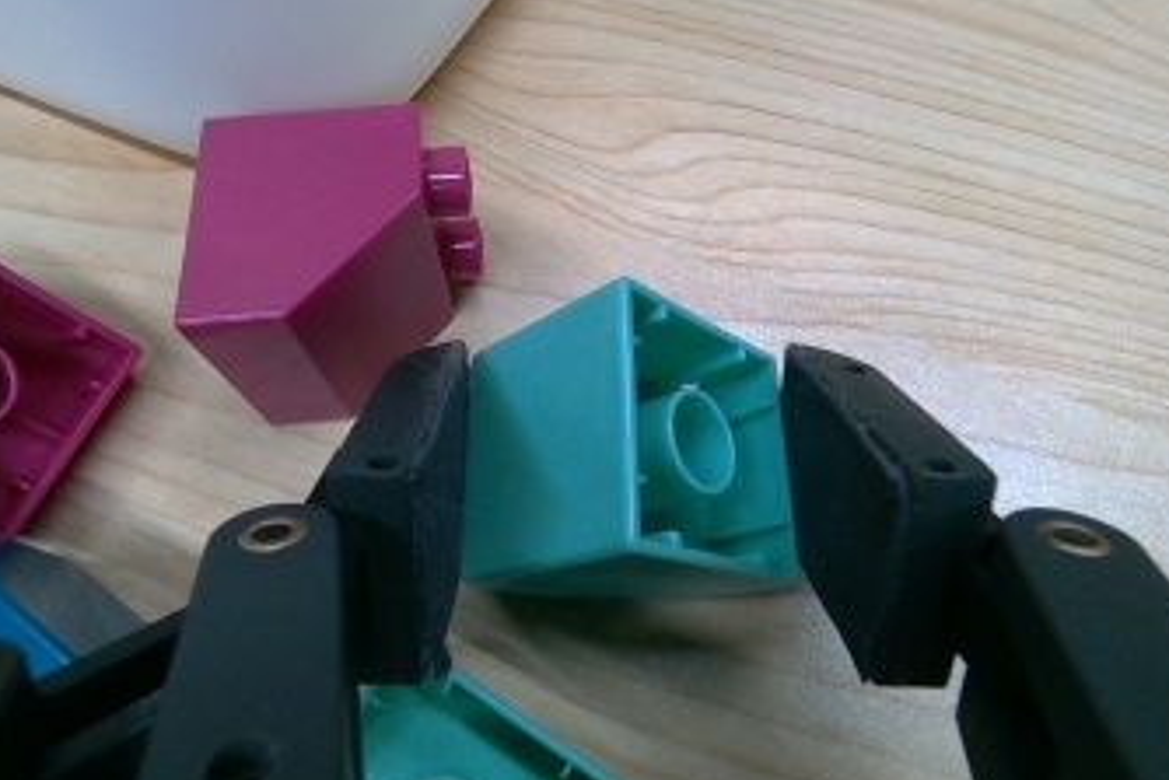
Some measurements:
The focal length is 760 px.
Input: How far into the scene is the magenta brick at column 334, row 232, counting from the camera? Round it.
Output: ~9 cm.
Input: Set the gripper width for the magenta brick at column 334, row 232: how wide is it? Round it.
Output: ~4 cm.
